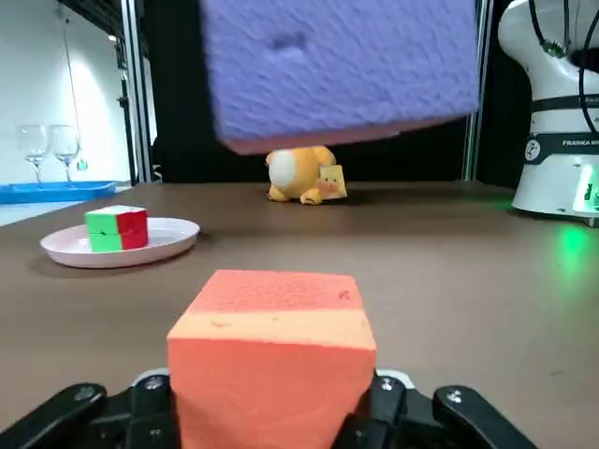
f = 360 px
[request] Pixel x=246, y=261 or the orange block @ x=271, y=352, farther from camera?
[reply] pixel x=246, y=261
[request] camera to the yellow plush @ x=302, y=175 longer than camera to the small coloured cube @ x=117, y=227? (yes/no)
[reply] yes
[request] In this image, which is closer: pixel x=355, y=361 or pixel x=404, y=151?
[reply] pixel x=355, y=361
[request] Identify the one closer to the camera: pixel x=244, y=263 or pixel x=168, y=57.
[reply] pixel x=244, y=263
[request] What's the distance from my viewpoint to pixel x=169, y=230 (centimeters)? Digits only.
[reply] 51.7
